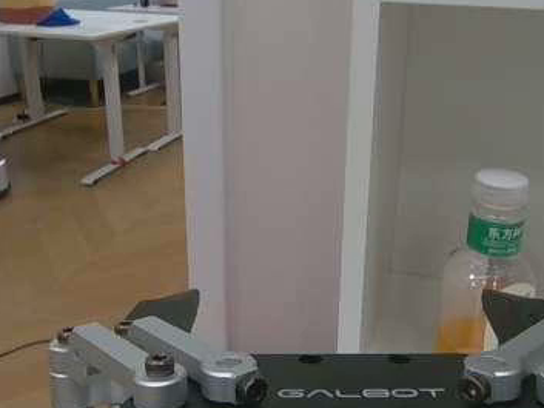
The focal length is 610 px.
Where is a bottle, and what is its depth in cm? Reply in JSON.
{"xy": [490, 262], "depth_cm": 45.1}
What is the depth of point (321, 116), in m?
0.70
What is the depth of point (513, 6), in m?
0.38
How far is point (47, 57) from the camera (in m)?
4.24
